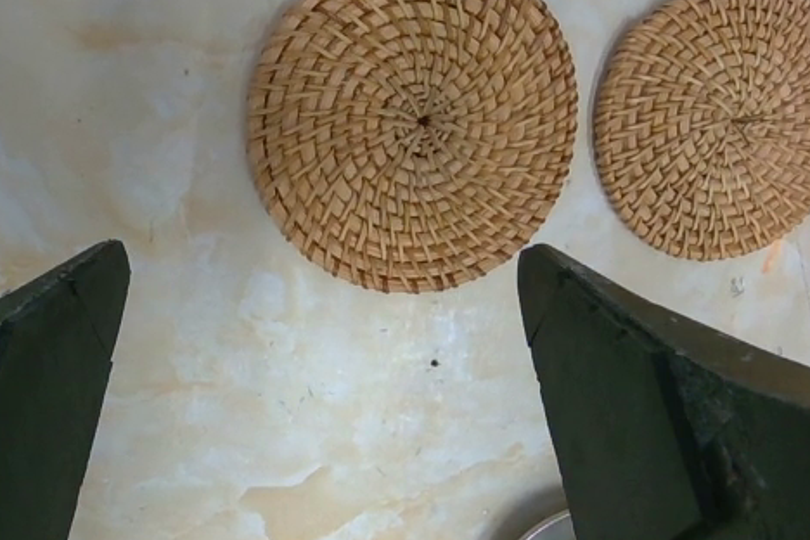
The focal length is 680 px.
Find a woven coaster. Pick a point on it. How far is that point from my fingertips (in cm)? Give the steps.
Where the fingertips would meet: at (323, 263), depth ≈ 14.9 cm
Woven coaster: at (411, 97), depth ≈ 20.6 cm
Forward = object depth - fingertip depth = 20.6 - 14.9 = 5.7 cm
Right of the fingertips ≈ 2.7 cm
Down from the fingertips ≈ -4.3 cm
Total distance = √(forward² + right² + down²) = √(5.7² + 2.7² + (-4.3)²) = 7.6 cm
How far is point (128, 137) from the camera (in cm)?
19.8
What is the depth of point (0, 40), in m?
0.19
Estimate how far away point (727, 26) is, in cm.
22.1
